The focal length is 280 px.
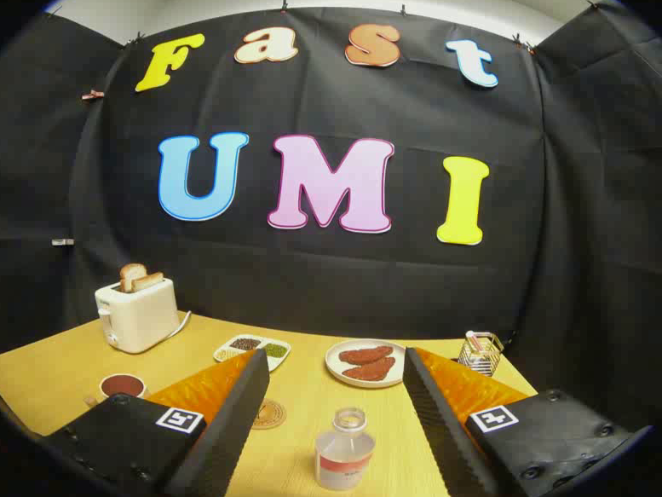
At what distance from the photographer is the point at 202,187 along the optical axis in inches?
30.20

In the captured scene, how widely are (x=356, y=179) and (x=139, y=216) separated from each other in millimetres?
745

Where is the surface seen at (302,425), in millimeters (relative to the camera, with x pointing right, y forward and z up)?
(-48, 357, -324)

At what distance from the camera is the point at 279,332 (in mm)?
744

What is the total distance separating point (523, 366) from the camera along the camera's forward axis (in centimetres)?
69.9

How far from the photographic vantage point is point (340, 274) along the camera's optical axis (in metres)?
0.763

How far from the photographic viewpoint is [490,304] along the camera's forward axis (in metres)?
0.750

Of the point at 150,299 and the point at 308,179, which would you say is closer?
the point at 150,299

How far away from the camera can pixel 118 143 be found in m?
0.781

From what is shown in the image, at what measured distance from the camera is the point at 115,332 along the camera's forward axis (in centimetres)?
46.6

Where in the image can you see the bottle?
(343, 450)

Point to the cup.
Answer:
(122, 386)

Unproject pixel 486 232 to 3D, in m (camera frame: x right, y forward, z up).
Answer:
(0.455, 0.732, 0.051)

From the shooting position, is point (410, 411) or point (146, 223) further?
point (146, 223)

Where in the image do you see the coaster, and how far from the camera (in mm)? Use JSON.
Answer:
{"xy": [269, 415], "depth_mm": 365}

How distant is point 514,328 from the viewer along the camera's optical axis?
0.754 m

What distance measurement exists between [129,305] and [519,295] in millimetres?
1073

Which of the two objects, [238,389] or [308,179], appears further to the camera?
[308,179]

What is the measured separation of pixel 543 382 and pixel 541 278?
41.4 cm

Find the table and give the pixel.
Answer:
[45,381]

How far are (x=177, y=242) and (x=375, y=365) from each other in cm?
69.9
